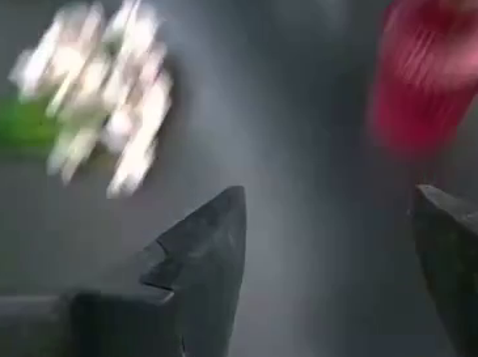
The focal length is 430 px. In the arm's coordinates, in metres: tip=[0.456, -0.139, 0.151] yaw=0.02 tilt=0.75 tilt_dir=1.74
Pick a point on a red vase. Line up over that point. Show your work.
Red vase: pixel (448, 25)
Spot straight below the gripper: (351, 259)
Gap right in the image: about 0.049 m
Gap up in the image: about 0.090 m
Image right, in the arm's axes = (cos(yaw), sin(yaw)) = (cos(0.02), sin(0.02)) = (1.000, 0.020)
Image up, in the arm's axes = (-sin(yaw), cos(yaw)) = (-0.020, 1.000)
Move = gap right * image right + gap up * image up = 0.049 * (1.000, 0.020) + 0.090 * (-0.020, 1.000) = (0.047, 0.091) m
New position = tip + move = (0.456, -0.139) + (0.047, 0.091) = (0.503, -0.048) m
Distance to move = sqrt(0.047^2 + 0.091^2) = 0.102 m
Lined up before the move (within 0.02 m)? 0.102 >= 0.02, so no
